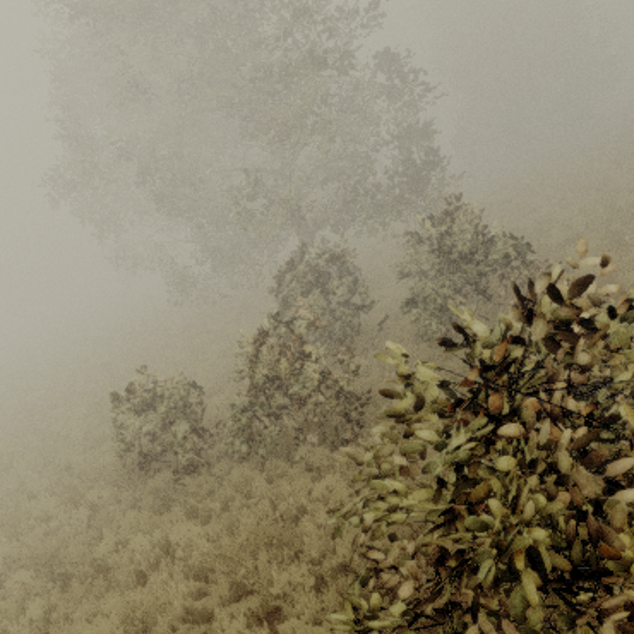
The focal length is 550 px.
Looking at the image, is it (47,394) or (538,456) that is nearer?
(538,456)

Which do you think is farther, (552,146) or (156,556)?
(552,146)

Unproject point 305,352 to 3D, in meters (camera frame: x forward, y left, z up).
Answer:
(10.44, 0.27, -0.68)

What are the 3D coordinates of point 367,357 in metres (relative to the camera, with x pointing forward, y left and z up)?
(13.61, -1.14, -1.00)

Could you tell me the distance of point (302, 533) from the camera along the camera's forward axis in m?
7.80

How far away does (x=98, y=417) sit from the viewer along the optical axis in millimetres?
16235

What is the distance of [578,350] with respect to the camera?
317cm

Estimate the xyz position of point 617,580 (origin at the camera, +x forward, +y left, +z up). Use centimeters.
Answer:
(318, -160, -143)

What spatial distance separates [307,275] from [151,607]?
9.44 m

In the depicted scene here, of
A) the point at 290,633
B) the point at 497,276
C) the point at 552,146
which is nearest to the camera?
the point at 290,633

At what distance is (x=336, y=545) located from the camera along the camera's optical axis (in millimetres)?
6943

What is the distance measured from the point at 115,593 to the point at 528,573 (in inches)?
273

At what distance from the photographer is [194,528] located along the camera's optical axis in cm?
814

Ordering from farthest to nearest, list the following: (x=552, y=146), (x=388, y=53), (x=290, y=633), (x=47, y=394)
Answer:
(x=552, y=146), (x=47, y=394), (x=388, y=53), (x=290, y=633)

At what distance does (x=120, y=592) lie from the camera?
25.4 ft

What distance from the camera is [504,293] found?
12.9 m

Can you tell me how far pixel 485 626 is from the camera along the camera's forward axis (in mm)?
3519

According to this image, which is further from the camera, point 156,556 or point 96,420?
point 96,420

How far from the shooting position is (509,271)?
1279 centimetres
